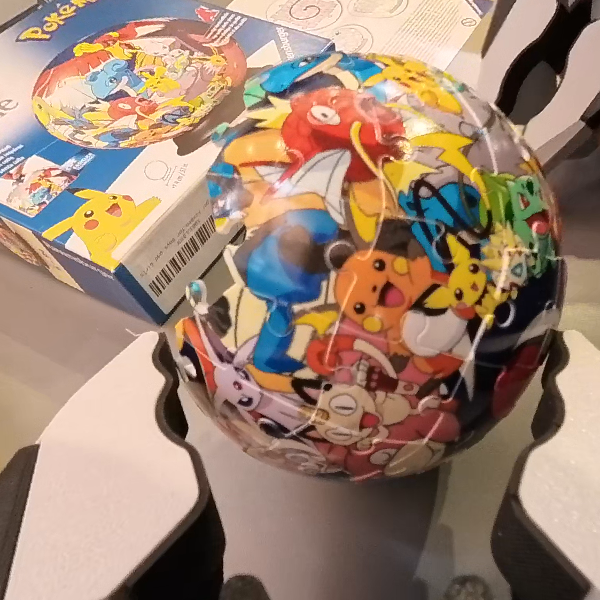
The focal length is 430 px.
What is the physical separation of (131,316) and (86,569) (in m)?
0.20

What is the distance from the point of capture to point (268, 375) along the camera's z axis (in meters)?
0.10

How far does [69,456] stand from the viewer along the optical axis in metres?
0.08

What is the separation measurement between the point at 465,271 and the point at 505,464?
0.12 m

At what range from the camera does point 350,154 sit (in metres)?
0.09

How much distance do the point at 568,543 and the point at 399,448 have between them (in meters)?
0.05

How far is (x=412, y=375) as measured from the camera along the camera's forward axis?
0.09 metres

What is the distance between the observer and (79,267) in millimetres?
223

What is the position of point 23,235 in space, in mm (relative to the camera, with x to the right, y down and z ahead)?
(-130, -27, 236)

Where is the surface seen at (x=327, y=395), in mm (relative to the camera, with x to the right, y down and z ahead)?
(7, 22, 93)

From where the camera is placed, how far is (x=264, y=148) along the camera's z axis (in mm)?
99

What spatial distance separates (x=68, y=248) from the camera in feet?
0.70

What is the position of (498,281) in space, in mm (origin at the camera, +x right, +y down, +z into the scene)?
(44, -3, 90)

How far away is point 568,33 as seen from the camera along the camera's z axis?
214 mm

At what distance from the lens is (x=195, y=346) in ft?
0.35
